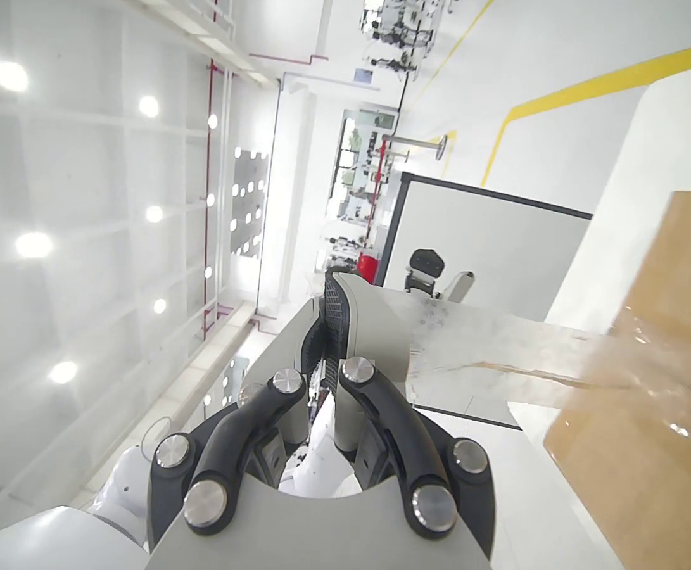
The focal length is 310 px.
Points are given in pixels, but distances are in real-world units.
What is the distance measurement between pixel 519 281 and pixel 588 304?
33.7cm

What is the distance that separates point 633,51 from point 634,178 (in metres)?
1.38

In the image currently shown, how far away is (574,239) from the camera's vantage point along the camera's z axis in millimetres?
790

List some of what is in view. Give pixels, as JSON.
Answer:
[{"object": "box", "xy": [653, 449]}]

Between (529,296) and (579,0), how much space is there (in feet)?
6.69

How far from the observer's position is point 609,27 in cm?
140.9

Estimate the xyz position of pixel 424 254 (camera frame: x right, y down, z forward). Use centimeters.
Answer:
(12.0, -3.9, 49.5)

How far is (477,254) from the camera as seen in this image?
0.82 meters

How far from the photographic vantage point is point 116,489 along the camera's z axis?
0.40 metres

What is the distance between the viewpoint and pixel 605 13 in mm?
1442

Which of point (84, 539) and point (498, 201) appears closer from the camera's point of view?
point (84, 539)

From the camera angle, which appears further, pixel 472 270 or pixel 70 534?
pixel 472 270

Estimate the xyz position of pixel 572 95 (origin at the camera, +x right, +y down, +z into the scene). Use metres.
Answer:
(1.197, -0.988, 1.627)

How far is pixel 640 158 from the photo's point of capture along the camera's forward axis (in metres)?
0.46

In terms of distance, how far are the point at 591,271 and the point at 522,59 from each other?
2525 millimetres

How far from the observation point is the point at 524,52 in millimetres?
2247

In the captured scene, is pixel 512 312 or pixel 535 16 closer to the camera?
pixel 512 312

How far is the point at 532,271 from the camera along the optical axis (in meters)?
0.82
